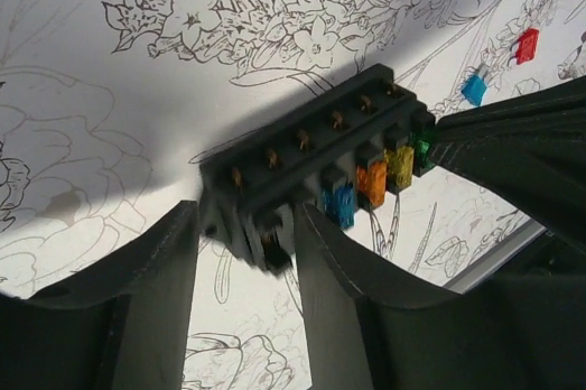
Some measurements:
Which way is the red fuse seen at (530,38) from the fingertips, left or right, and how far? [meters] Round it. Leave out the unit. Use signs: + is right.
+0.17

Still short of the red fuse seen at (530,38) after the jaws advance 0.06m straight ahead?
Yep

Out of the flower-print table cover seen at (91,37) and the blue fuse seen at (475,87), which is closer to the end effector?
flower-print table cover

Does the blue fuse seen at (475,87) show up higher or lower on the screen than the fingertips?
Higher

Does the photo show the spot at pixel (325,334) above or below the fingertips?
Below

